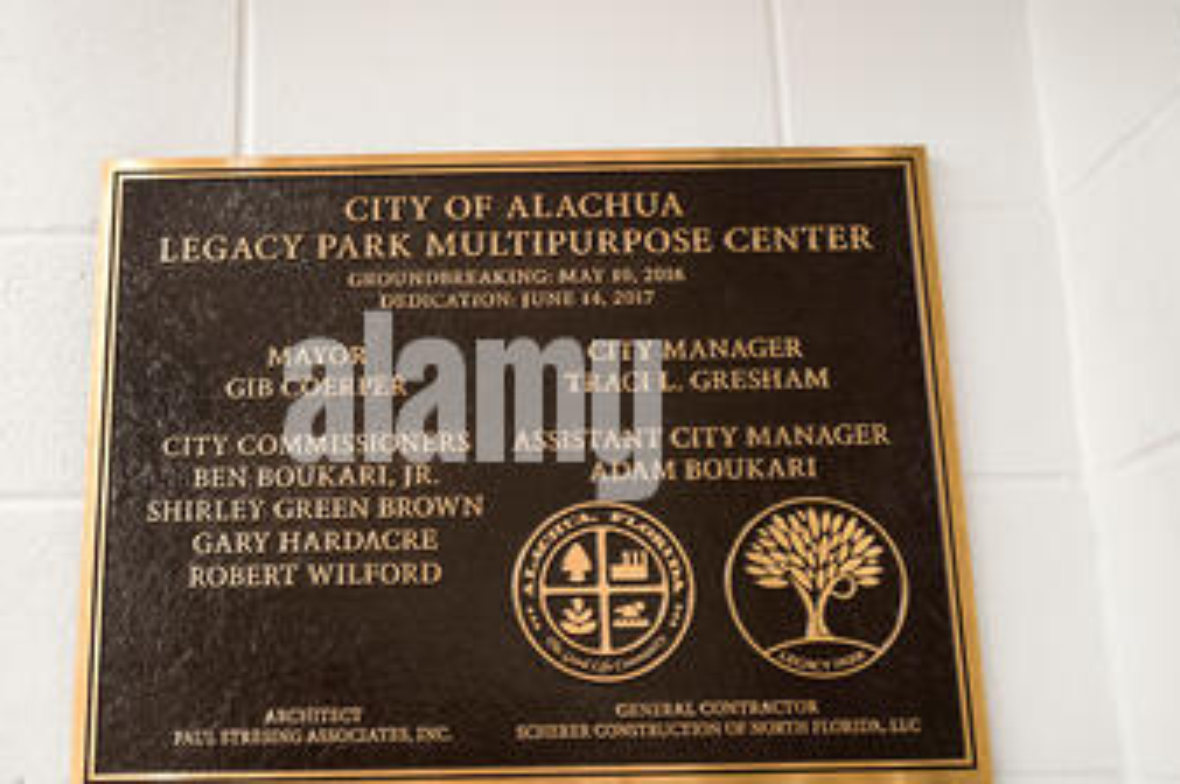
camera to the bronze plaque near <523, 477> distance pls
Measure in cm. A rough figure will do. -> 107 centimetres.
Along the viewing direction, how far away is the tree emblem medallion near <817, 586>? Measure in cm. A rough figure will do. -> 105 centimetres.
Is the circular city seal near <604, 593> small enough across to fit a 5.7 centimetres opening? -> No.
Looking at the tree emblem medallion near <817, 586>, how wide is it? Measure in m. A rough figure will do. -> 0.13 metres.
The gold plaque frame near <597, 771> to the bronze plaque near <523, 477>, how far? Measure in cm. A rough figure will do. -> 21 centimetres.
